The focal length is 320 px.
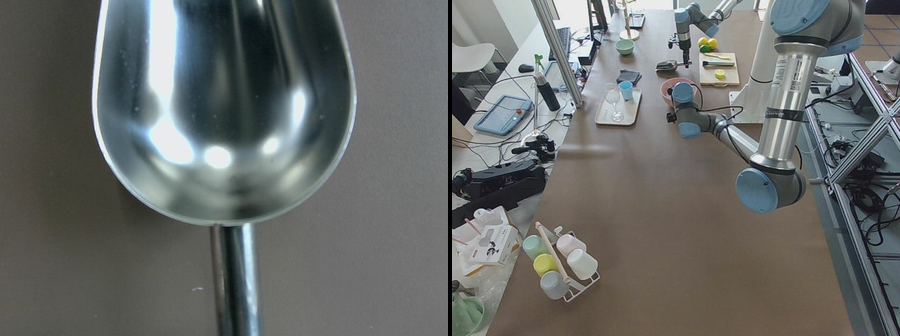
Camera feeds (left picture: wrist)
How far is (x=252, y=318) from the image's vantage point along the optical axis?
0.17 meters

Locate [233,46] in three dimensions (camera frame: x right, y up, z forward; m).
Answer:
(0.004, 0.049, 0.133)

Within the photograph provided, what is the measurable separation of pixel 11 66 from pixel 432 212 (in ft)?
0.75

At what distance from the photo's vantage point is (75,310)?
179mm

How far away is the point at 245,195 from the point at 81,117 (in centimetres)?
9.9

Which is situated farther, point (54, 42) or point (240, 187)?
point (54, 42)

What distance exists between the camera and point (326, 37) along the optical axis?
0.13 metres

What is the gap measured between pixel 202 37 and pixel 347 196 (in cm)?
10.6

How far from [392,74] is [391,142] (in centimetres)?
3.3

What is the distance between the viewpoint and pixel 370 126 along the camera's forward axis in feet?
0.53

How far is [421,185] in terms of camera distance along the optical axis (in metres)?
0.17

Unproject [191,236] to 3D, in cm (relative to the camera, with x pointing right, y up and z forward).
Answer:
(-1.8, -3.7, 17.2)

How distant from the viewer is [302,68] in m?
0.13

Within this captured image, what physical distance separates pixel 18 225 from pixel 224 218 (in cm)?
12.6

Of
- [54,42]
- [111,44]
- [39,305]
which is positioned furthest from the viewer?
[39,305]

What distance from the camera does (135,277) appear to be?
176mm

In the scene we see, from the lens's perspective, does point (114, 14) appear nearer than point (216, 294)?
Yes

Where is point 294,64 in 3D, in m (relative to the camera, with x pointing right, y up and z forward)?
(0.028, 0.041, 0.131)

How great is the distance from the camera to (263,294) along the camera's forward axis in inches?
6.94

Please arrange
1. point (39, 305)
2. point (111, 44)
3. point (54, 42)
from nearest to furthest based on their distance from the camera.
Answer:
point (111, 44) < point (54, 42) < point (39, 305)

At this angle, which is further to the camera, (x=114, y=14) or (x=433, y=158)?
(x=433, y=158)

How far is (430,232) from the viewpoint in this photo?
17.0 cm

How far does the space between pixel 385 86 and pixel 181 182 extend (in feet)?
0.37
